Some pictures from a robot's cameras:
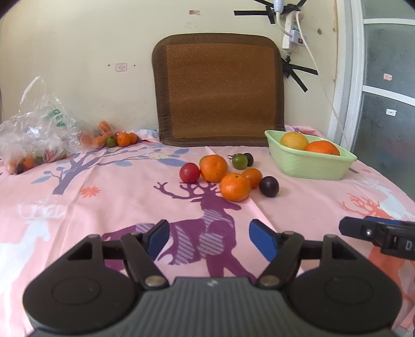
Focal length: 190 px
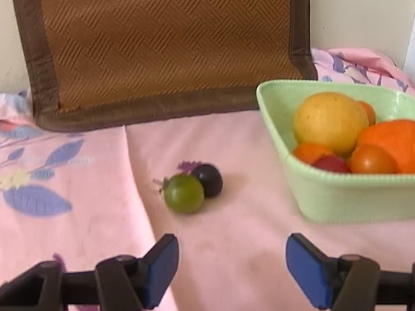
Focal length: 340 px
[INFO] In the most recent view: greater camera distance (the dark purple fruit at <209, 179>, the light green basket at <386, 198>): The dark purple fruit
